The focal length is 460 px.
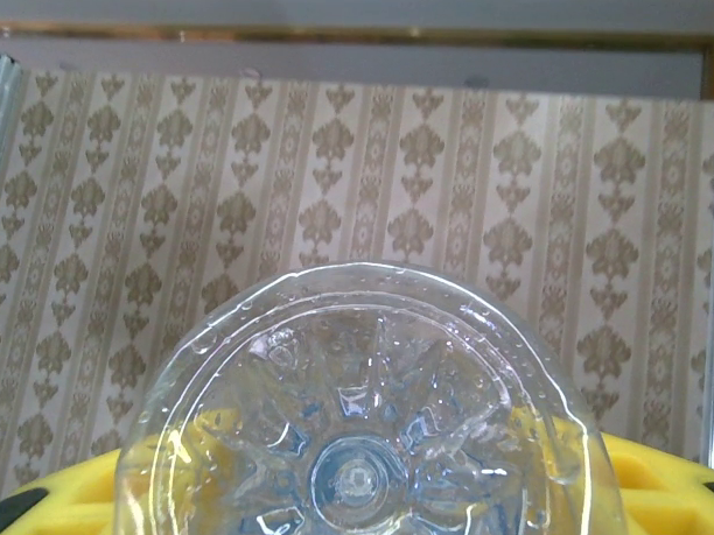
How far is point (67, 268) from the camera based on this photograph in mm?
785

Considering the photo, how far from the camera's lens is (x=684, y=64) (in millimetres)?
2000

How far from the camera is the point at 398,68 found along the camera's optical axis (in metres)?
2.232

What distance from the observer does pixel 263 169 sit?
0.739 m

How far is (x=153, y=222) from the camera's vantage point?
30.11 inches

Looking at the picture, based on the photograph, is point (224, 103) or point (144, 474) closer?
point (144, 474)

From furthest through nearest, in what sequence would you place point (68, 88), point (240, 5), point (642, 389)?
point (240, 5)
point (68, 88)
point (642, 389)

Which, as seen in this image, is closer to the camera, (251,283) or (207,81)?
(251,283)

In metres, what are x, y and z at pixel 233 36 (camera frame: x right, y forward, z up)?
(-0.660, 2.427, 1.239)

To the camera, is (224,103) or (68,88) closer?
(224,103)

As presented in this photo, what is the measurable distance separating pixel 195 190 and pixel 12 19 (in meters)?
2.813

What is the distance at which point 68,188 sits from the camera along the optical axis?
31.71 inches

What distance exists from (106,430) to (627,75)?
7.870 feet

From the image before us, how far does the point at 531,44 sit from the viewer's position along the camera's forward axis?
2.139 metres

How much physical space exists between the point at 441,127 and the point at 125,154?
0.542 meters

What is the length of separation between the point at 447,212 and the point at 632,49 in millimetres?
2018

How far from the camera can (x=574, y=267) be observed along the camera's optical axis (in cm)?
62.9

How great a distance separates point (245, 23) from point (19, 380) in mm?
2214

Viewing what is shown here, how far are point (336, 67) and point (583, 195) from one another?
1.932 metres

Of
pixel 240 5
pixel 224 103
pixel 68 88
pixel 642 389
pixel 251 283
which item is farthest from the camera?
pixel 240 5

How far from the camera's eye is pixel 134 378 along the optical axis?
2.410ft

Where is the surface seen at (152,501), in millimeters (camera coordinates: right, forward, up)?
(-27, 61, -31)

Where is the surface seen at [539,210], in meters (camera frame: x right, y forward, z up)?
(0.263, 0.648, 0.082)
